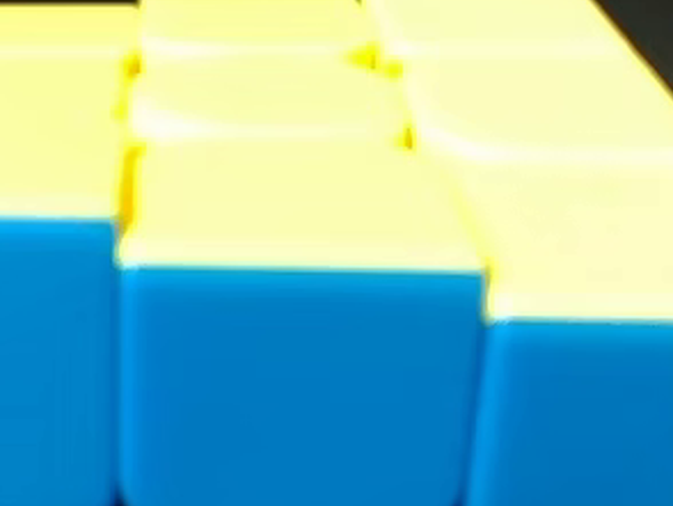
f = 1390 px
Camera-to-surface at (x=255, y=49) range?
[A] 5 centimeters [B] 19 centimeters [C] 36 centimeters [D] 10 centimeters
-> [D]
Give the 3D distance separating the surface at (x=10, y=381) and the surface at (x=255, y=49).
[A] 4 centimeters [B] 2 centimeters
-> [A]
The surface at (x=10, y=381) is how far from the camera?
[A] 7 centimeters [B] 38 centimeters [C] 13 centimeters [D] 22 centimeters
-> [A]
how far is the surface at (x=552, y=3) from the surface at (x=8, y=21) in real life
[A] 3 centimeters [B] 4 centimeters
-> [B]
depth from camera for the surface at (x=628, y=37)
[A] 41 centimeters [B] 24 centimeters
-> [A]
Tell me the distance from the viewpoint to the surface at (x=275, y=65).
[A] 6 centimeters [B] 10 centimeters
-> [B]
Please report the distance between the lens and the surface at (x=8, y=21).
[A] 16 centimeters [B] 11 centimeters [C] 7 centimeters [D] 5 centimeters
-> [B]
